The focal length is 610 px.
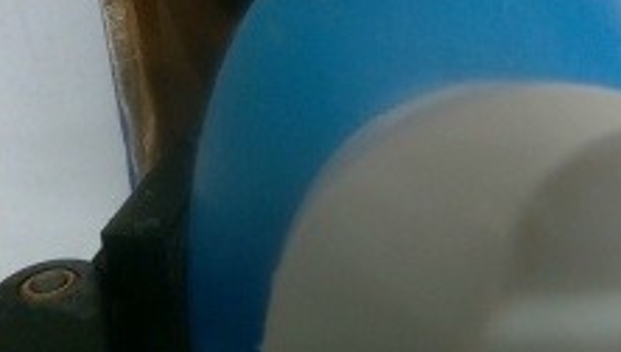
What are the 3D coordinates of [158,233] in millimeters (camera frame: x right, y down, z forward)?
(-20, 7, 83)

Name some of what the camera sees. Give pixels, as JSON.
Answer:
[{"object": "white cap", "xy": [588, 266]}]

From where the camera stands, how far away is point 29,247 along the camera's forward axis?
33.2cm

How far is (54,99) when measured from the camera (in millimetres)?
307

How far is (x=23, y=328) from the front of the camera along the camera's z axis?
0.075 metres

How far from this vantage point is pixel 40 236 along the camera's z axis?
12.98 inches

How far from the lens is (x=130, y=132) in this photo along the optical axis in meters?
0.134

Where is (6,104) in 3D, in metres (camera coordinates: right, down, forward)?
(-0.152, -0.036, 0.310)

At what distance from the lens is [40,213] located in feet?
1.070

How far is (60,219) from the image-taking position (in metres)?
0.326

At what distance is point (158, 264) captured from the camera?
84 millimetres
